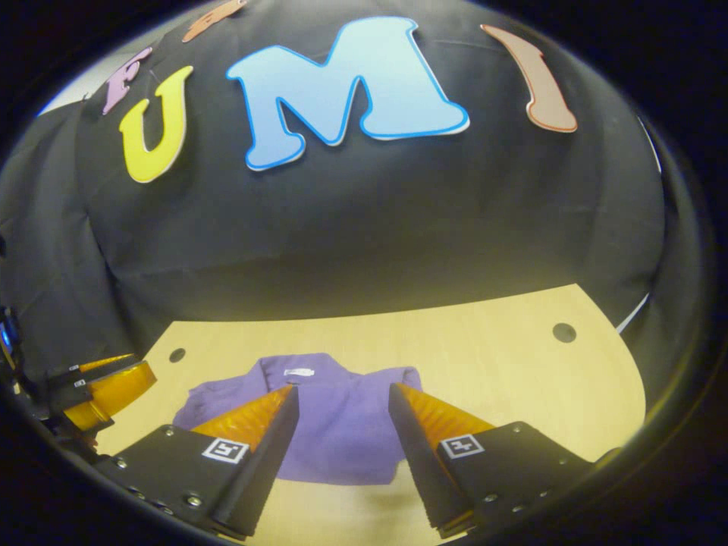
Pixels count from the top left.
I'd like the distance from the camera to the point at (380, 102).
27.5 centimetres

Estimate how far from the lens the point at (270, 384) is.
35.9 centimetres

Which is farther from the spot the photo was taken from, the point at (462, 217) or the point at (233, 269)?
the point at (233, 269)

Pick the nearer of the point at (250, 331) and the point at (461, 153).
the point at (461, 153)

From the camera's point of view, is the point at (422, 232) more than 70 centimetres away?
no

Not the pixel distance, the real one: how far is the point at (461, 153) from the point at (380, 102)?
15.0 centimetres

